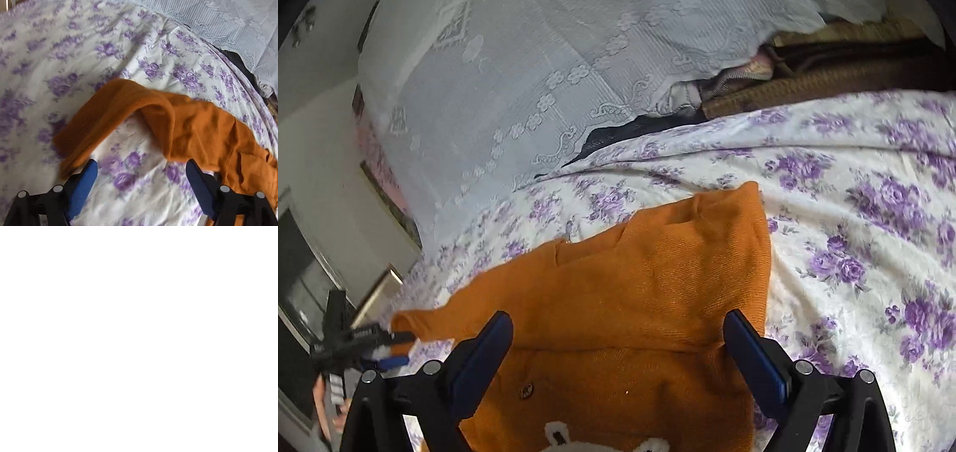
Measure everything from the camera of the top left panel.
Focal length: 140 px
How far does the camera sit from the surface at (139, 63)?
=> Roughly 21.6 centimetres from the viewpoint.
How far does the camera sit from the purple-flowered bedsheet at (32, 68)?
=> Roughly 15.1 centimetres from the viewpoint.
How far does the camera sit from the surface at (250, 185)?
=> Roughly 16.6 centimetres from the viewpoint.
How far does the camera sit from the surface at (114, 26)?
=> Roughly 27.5 centimetres from the viewpoint.
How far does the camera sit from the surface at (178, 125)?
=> Roughly 16.8 centimetres from the viewpoint.
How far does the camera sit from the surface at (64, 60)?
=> Roughly 17.6 centimetres from the viewpoint.
